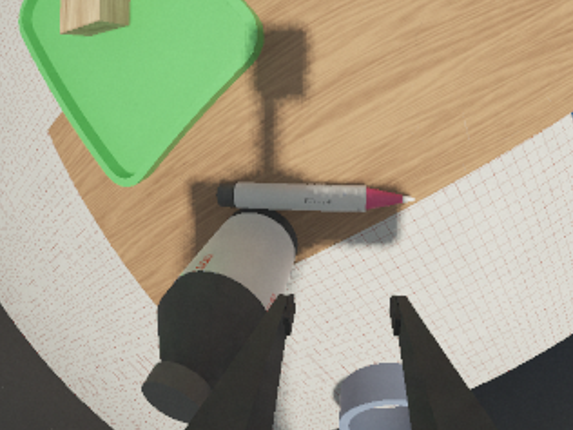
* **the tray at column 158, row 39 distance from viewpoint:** 225 mm
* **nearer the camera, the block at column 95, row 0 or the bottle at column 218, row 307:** The bottle
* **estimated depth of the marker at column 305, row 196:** 233 mm
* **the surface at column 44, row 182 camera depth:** 312 mm
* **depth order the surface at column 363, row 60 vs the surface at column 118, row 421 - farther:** The surface at column 118, row 421
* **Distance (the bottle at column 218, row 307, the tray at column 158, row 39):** 200 mm
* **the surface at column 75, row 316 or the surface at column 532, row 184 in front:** The surface at column 532, row 184
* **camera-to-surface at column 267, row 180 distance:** 254 mm
